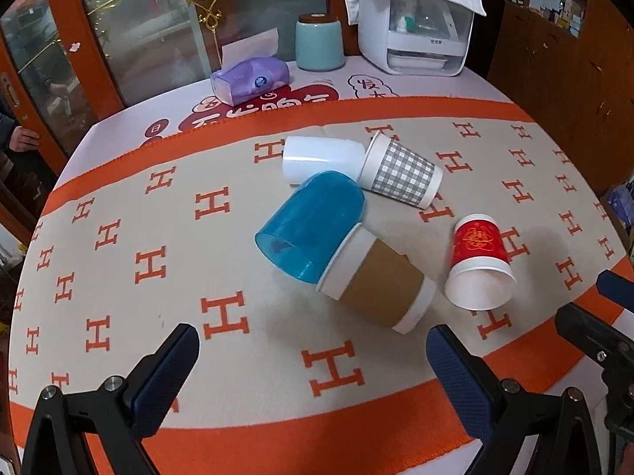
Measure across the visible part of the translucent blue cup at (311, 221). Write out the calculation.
Physical span ≈ 11.3 cm
Edges: (279, 268), (344, 174)
Span in the image = sqrt((344 - 279)^2 + (268 - 174)^2) = 114 px
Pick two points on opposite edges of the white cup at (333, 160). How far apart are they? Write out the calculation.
Physical span ≈ 8.5 cm
Edges: (282, 159), (363, 162)
Span in the image = sqrt((363 - 282)^2 + (162 - 159)^2) = 81 px
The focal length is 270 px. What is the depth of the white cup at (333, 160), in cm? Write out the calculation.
Depth = focal length * physical span / span in the image = 270 * 8.5 / 81 = 28.3 cm
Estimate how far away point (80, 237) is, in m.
0.311
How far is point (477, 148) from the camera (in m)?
0.362
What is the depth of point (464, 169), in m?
0.335
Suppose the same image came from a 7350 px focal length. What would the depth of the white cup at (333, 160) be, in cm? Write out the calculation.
Depth = focal length * physical span / span in the image = 7350 * 8.5 / 81 = 771.3 cm
